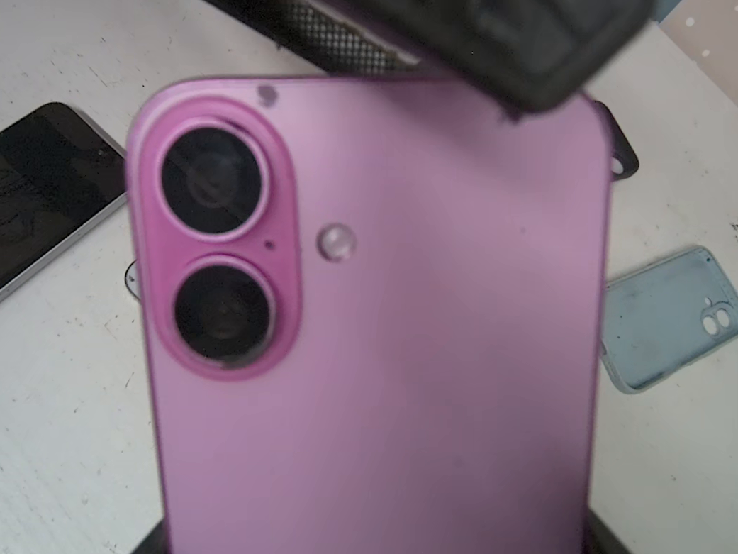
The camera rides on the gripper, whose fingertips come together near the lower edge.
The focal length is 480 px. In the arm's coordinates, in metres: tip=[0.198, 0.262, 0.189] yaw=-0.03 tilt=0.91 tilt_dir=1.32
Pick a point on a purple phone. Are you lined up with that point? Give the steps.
Purple phone: at (381, 355)
Where the gripper would land if lowered vertically: (376, 530)
Offset right in the picture: about -0.009 m
Offset up in the picture: about 0.025 m
Picture right, in the arm's axes = (cos(yaw), sin(yaw)) = (cos(-0.03), sin(-0.03)) = (1.000, -0.030)
Picture up, in the arm's axes = (-sin(yaw), cos(yaw)) = (0.030, 1.000)
Move = offset right * picture right + offset up * picture up = -0.009 * (1.000, -0.030) + 0.025 * (0.030, 1.000) = (-0.008, 0.025) m
Target = tip + move = (0.198, 0.262) + (-0.008, 0.025) = (0.190, 0.287) m
Distance to move = sqrt((-0.008)^2 + 0.025^2) = 0.026 m
Lined up (within 0.02 m)? 0.026 >= 0.02, so no
